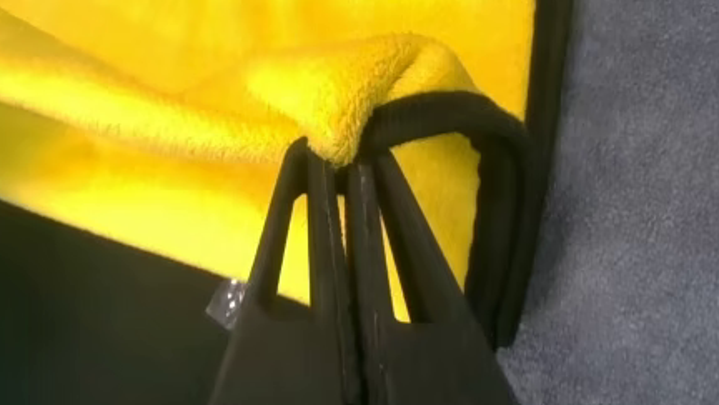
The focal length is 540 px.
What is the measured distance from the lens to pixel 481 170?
17.2cm

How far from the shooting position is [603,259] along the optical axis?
0.177 m

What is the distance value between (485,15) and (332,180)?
10.5cm

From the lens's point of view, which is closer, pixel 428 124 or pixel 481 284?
pixel 428 124

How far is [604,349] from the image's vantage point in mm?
176

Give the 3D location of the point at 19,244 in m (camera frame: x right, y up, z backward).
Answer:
(-0.164, -0.020, -0.243)

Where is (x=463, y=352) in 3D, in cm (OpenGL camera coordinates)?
(1.5, -2.2, -8.4)

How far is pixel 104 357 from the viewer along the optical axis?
0.230 metres

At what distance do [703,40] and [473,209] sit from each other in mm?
83

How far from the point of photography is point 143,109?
16.7 cm

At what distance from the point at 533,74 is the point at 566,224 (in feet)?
0.160

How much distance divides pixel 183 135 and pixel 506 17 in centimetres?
11.3

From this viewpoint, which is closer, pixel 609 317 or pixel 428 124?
pixel 428 124

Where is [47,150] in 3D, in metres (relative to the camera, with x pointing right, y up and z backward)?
(-0.132, 0.022, -0.213)

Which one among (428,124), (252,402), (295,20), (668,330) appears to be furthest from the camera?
(295,20)

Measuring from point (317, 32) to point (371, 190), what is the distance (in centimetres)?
11.1

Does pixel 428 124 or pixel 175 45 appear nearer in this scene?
pixel 428 124

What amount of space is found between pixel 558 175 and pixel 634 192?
0.022 m

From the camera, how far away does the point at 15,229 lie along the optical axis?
0.243 meters

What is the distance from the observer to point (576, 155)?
180mm

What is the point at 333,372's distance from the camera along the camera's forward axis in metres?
0.081

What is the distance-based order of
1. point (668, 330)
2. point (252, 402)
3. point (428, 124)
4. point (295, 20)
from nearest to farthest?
point (252, 402) → point (428, 124) → point (668, 330) → point (295, 20)

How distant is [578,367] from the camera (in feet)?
0.585
